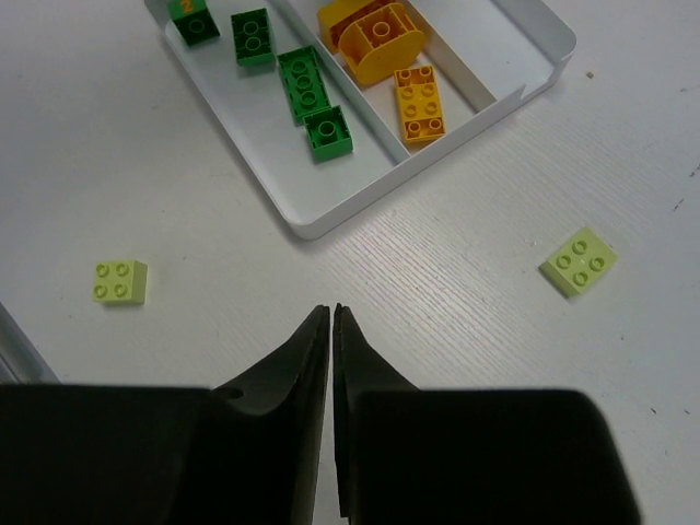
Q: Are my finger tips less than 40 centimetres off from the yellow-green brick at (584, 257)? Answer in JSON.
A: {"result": true}
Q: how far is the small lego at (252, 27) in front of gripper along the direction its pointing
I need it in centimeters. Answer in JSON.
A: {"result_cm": 31.1}
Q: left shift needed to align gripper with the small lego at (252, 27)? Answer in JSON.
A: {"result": true}
